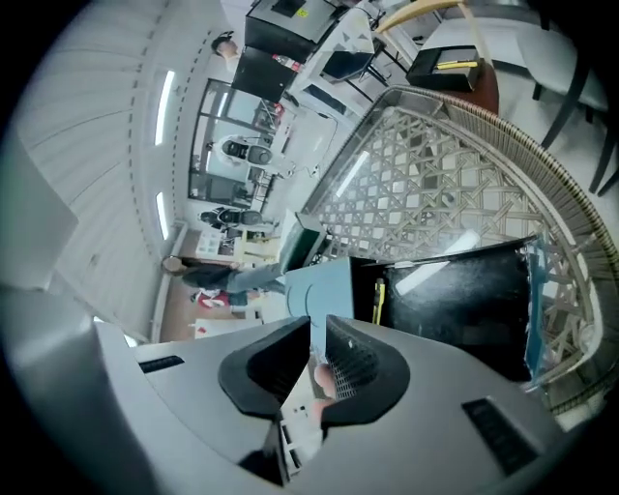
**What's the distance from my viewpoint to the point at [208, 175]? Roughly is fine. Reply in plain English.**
Its depth is about 3.6 metres.

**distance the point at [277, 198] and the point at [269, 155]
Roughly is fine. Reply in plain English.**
I'd say 1.3 metres.

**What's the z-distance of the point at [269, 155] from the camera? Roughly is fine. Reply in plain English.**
Roughly 2.2 metres from the viewpoint.

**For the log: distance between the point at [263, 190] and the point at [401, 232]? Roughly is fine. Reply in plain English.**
It's about 4.6 metres.

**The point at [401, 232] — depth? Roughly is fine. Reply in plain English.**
Estimated at 0.2 metres.

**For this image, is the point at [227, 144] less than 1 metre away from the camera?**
no

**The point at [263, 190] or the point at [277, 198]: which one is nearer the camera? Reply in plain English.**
The nearer one is the point at [277, 198].

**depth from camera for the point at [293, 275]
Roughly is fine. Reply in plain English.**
It's 0.3 metres away.

